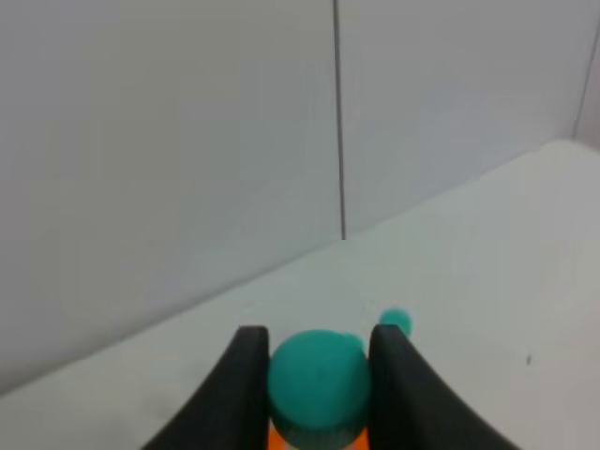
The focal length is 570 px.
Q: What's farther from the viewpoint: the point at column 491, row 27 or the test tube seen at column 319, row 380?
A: The point at column 491, row 27
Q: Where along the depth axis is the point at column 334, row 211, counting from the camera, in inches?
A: 24.5 in
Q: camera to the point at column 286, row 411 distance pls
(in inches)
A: 3.9 in
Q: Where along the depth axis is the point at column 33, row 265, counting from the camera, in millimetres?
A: 471 mm
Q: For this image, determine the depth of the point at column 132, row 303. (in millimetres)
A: 545 mm
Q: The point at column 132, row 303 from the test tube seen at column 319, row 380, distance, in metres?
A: 0.473 m
